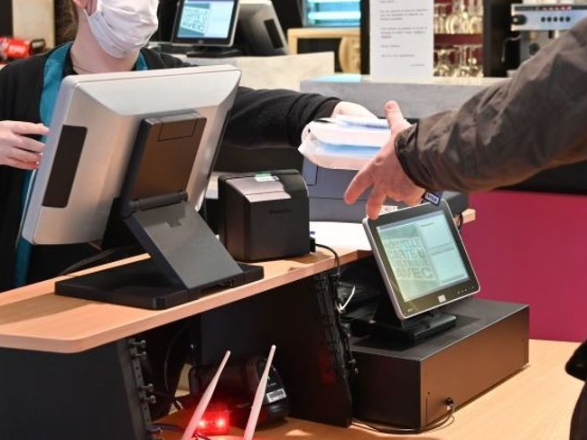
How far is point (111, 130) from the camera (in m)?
1.92
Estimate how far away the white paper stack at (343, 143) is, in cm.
215.4
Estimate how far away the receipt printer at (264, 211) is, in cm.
214.1
